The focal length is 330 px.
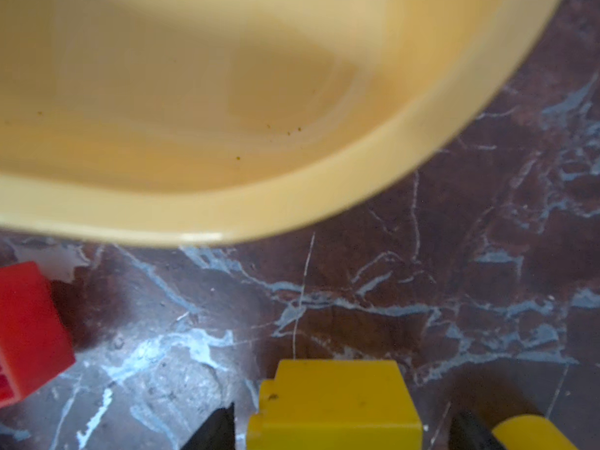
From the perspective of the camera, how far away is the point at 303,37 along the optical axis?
96 millimetres

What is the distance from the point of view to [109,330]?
0.370ft

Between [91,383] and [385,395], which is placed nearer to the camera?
[385,395]

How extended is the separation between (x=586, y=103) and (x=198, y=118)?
0.386ft

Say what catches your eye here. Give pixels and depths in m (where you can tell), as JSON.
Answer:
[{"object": "table", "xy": [593, 270], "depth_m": 0.098}, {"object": "yellow tub", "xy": [236, 226]}]

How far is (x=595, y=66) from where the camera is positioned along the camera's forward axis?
0.093 m

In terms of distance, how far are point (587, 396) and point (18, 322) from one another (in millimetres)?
176

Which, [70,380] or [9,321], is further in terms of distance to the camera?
[70,380]

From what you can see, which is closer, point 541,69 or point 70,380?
point 541,69

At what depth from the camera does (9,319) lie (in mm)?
94

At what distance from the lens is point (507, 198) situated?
0.099 meters

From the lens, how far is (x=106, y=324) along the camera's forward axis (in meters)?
0.113

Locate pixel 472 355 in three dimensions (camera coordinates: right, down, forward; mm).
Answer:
(58, 41, 104)

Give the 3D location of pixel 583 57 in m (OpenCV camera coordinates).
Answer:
(0.087, -0.048, 0.093)

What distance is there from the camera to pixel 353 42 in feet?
0.311

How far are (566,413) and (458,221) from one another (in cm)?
7.5

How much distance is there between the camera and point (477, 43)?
0.114 feet

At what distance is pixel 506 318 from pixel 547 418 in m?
0.038
